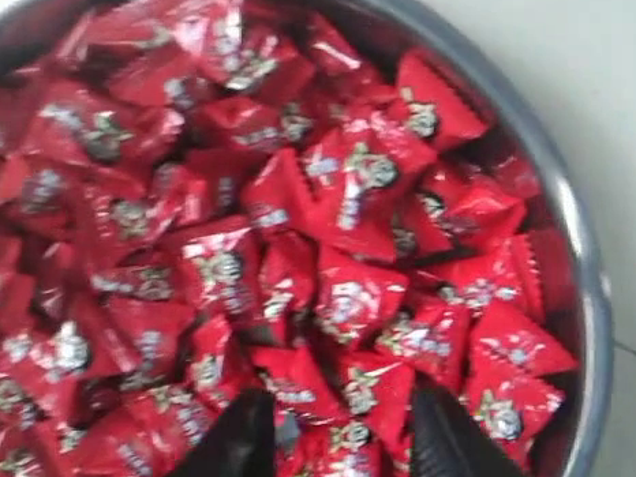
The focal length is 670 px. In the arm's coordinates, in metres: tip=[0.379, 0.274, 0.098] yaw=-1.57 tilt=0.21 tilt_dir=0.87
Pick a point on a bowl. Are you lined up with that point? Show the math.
Bowl: at (371, 11)
Going straight down, the gripper lands at: (389, 295)
Error right in the image ≈ -0.007 m
Error up in the image ≈ 0.082 m
Image right, in the arm's axes = (cos(yaw), sin(yaw)) = (cos(-1.57), sin(-1.57)) = (0.001, -1.000)
Image up, in the arm's axes = (-sin(yaw), cos(yaw)) = (1.000, 0.001)
Move = error right × image right + error up × image up = -0.007 × (0.001, -1.000) + 0.082 × (1.000, 0.001) = (0.082, 0.007) m
Target = tip + move = (0.379, 0.274) + (0.082, 0.007) = (0.461, 0.281) m
Length of the move = √(0.082² + 0.007²) = 0.082 m
Lined up (within 0.02 m)? 0.082 ≥ 0.02, so no
